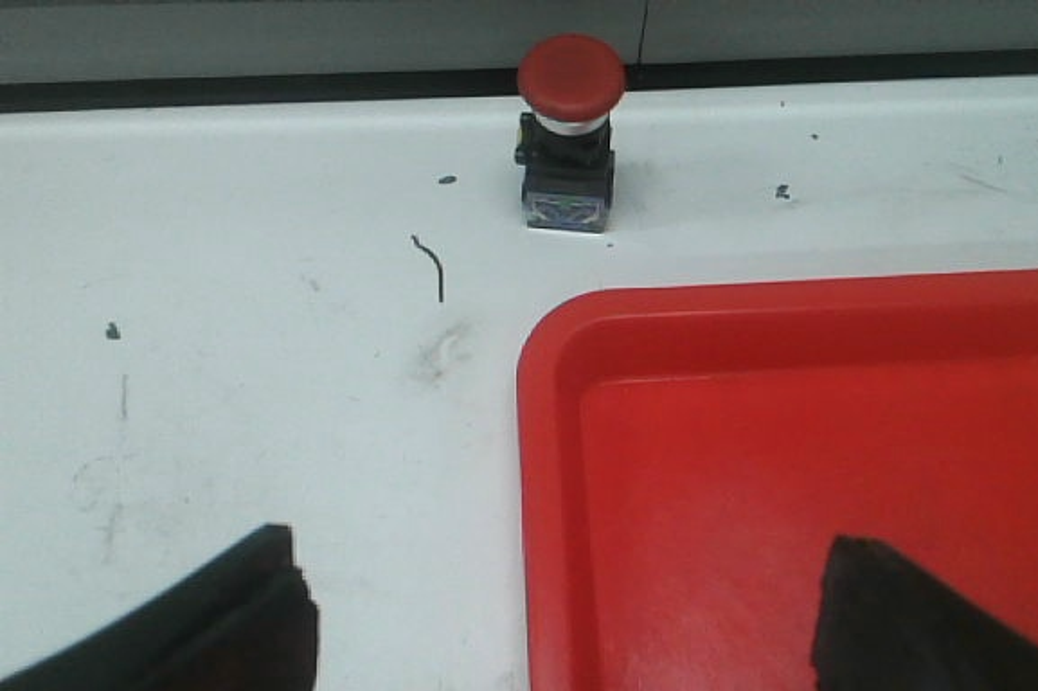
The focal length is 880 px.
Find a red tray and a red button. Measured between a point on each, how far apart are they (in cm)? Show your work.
Red tray: pixel (957, 418), depth ≈ 34.1 cm
Red button: pixel (569, 80), depth ≈ 31.5 cm
Difference across the image ≈ 19.2 cm
Depth difference = 34.1 − 31.5 = 2.6 cm
Straight-line distance = √(difference across the image² + depth difference²) = √(19.2² + 2.6²) = 19.4 cm
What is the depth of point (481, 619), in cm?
30.3
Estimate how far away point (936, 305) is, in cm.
33.0
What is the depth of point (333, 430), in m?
0.332
